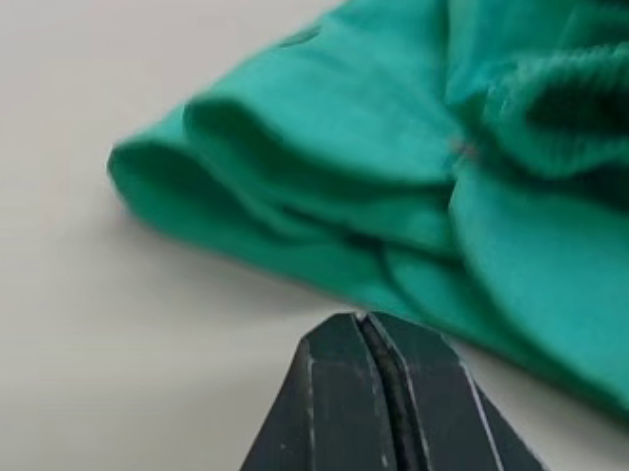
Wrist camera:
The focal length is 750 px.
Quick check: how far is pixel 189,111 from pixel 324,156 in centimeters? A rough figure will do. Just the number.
3
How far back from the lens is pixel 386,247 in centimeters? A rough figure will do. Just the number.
13
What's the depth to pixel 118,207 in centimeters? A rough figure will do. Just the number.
15
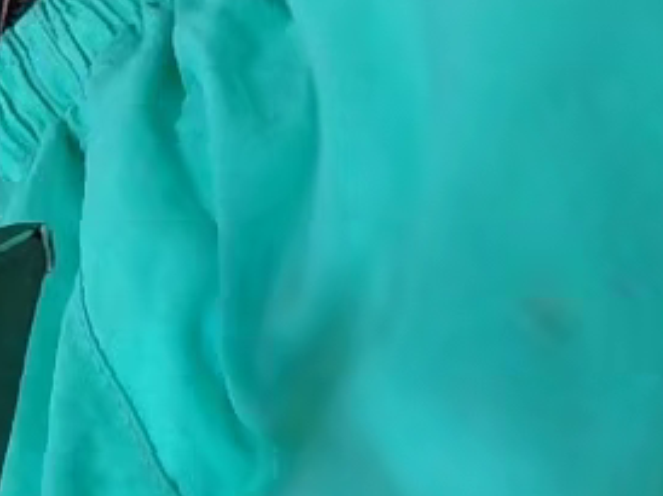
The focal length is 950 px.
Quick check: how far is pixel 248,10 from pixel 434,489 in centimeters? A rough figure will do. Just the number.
7
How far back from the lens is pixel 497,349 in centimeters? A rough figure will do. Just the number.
9
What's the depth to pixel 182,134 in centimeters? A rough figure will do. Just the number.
13
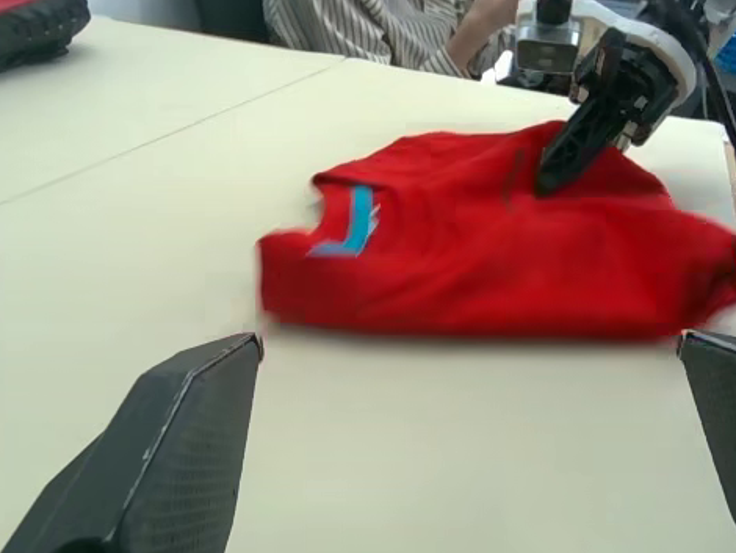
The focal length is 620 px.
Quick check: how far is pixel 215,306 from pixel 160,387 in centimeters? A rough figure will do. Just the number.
19
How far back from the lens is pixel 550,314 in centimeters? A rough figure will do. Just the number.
25
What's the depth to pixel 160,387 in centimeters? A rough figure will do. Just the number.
7
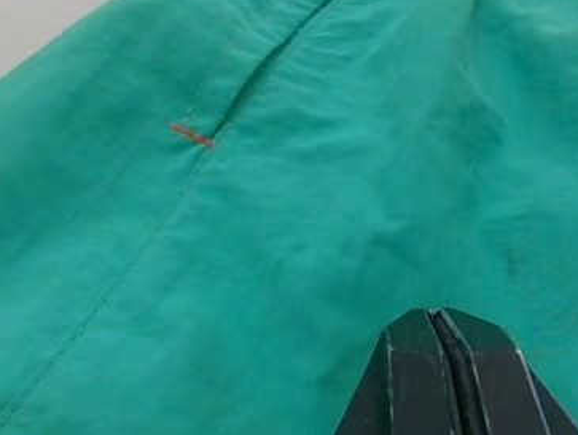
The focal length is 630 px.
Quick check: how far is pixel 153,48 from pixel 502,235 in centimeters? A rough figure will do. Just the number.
8
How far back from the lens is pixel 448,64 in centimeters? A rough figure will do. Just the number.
13
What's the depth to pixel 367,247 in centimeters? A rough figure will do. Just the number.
10
